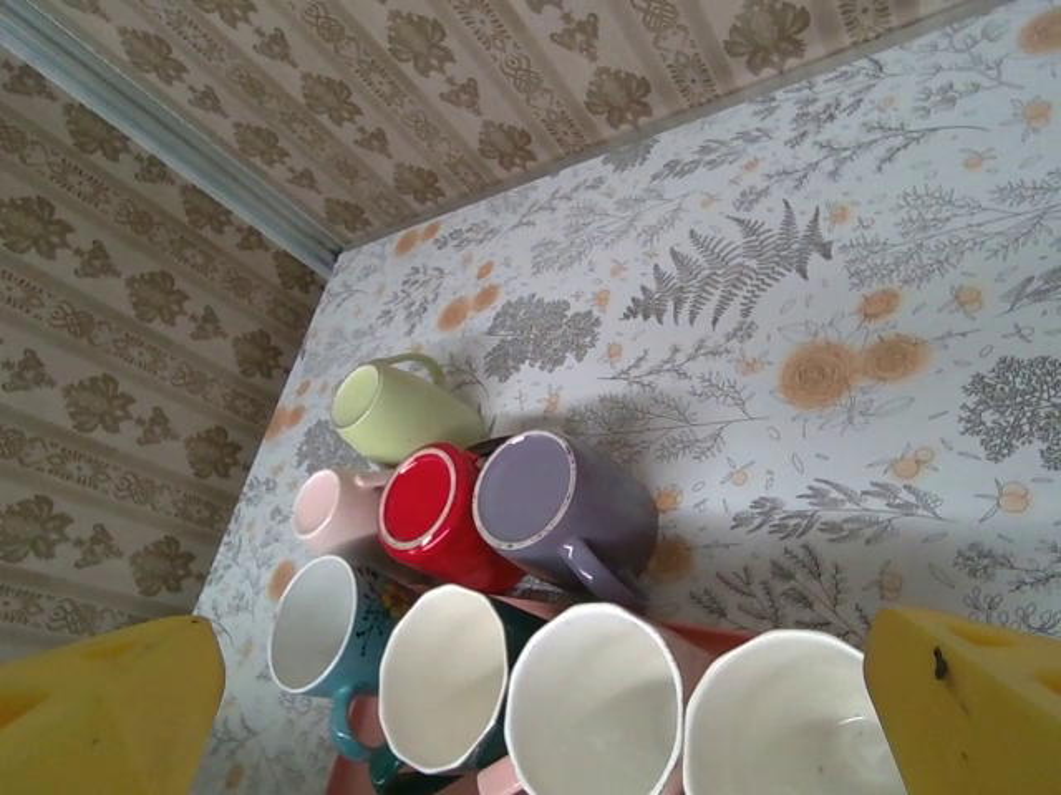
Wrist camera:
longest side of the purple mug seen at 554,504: 115 mm.
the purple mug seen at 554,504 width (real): 80 mm.
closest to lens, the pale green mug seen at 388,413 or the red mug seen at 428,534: The red mug.
